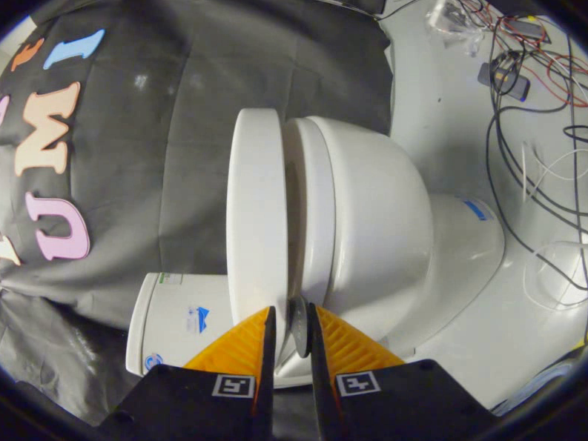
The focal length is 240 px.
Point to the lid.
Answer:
(256, 206)

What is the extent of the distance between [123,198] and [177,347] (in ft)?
1.775

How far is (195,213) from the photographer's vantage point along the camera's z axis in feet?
2.298

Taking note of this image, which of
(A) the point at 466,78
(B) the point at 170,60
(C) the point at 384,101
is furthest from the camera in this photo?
(C) the point at 384,101

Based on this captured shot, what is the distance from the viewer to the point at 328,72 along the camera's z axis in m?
0.641

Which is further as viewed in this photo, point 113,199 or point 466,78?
point 113,199

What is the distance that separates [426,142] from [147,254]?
3.040ft

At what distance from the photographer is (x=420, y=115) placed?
55.2cm

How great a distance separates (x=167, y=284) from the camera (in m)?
0.517

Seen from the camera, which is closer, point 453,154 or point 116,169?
point 453,154

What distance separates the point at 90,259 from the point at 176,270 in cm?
35.9

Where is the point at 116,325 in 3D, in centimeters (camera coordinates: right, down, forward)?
(-70.0, 48.3, 67.9)

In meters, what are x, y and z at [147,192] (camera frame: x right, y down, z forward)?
(-0.447, -0.097, 0.644)

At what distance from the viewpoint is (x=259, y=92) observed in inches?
24.85

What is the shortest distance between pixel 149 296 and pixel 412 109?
905 millimetres

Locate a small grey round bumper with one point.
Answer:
[299, 329]

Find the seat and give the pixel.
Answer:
(312, 190)

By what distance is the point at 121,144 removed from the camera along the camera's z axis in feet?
1.870

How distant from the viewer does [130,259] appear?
0.686 meters

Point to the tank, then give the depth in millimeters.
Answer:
(178,321), 429 millimeters

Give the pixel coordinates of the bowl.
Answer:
(382, 214)

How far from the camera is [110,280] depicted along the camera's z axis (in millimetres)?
680
